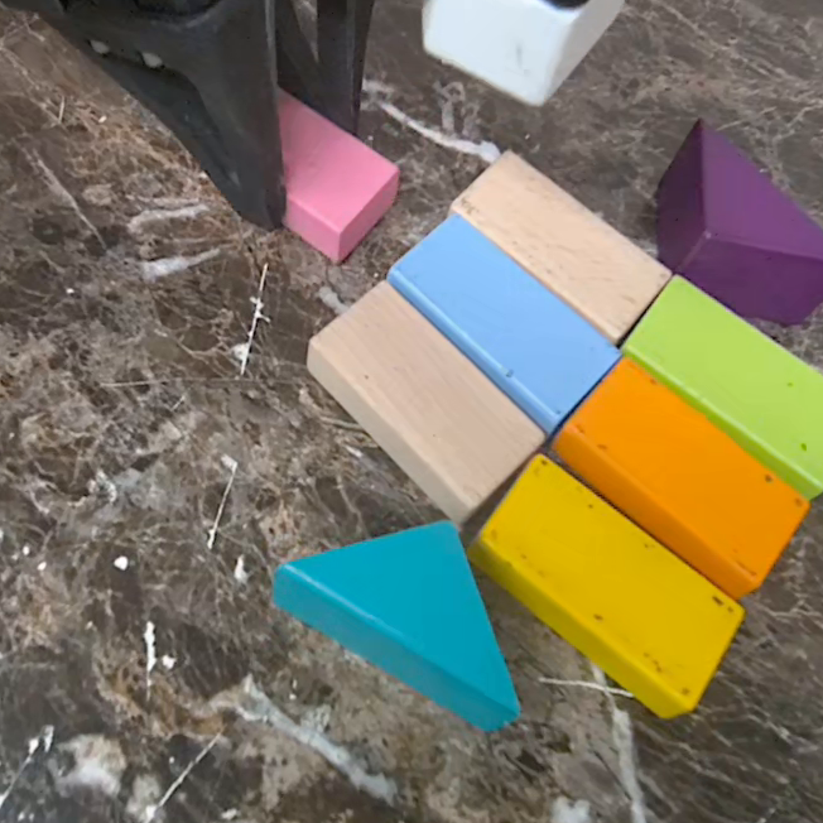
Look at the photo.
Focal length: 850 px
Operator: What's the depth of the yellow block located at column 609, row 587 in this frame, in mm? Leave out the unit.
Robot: 203
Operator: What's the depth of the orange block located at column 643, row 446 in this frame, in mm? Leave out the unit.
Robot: 218
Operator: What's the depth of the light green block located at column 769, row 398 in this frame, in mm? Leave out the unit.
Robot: 225
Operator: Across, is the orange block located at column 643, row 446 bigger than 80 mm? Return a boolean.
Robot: False
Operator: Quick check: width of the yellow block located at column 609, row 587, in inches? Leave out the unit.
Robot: 1.2
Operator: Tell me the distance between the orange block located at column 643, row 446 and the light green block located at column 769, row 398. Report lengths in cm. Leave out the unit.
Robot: 3.9
